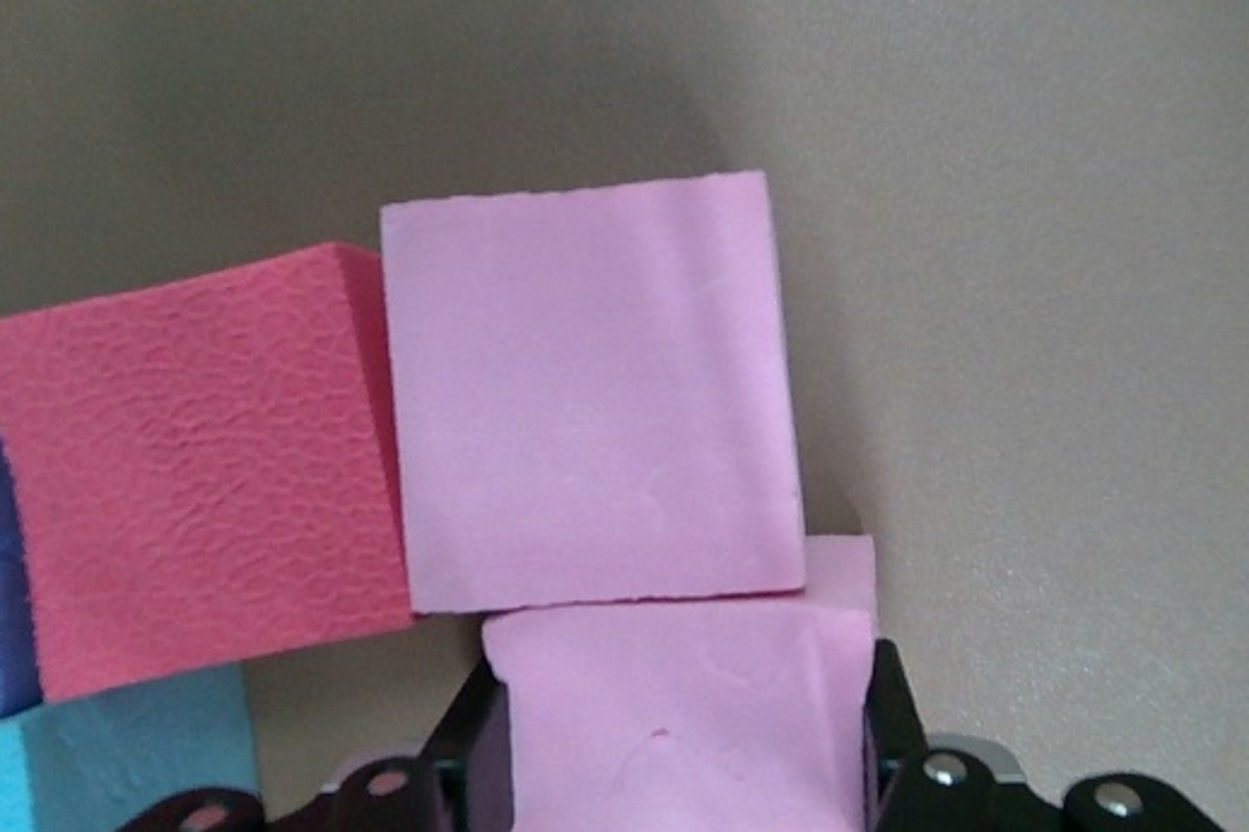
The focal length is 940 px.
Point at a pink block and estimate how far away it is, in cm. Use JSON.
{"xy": [198, 425], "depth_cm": 14.2}
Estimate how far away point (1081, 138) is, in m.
0.196
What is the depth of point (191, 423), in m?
0.142
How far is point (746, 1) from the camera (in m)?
0.201
